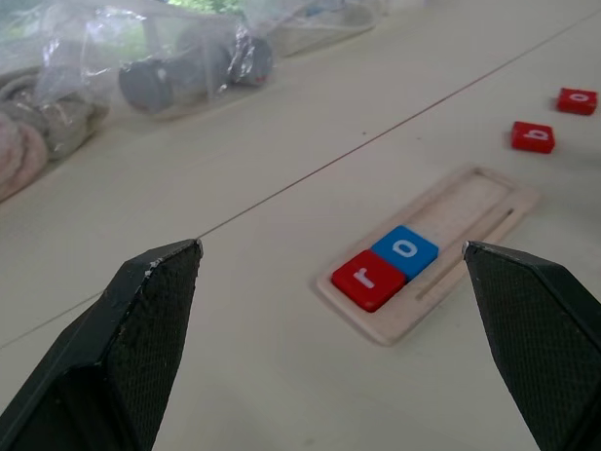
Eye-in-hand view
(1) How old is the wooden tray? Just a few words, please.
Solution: Can't tell from the photo
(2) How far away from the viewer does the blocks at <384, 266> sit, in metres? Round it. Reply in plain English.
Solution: The blocks at <384, 266> is at a depth of 0.22 m.
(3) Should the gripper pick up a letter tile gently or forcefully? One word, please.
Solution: Gently
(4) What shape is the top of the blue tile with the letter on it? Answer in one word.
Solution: Square
